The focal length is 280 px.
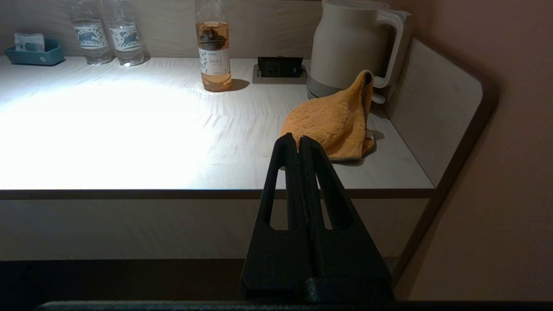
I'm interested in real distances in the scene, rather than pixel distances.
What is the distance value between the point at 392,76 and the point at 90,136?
52.2 cm

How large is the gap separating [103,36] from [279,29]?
458 mm

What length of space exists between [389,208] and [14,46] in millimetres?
988

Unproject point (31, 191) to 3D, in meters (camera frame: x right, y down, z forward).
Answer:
(-0.327, 0.046, 0.371)

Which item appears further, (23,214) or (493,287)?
(23,214)

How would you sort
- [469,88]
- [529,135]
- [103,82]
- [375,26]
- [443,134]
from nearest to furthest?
1. [529,135]
2. [469,88]
3. [443,134]
4. [375,26]
5. [103,82]

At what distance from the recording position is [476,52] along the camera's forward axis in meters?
0.335

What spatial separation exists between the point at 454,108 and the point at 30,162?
597 millimetres

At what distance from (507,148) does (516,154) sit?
12mm

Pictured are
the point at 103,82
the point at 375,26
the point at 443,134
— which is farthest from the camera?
the point at 103,82

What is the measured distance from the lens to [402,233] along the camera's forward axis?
0.446m

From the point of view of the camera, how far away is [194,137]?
18.70 inches

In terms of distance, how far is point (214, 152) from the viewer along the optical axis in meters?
0.443

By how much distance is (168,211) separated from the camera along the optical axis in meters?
0.397

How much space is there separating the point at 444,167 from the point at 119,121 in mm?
538

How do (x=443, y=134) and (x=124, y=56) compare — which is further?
(x=124, y=56)

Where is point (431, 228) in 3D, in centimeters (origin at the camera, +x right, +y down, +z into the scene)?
(24.5, 11.3, 43.7)

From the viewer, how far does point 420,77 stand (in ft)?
1.373

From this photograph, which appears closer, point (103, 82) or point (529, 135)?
point (529, 135)

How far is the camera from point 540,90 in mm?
262

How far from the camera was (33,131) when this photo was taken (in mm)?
481

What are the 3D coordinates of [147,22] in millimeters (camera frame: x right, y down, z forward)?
(-340, -356, 734)

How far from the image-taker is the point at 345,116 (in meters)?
0.418
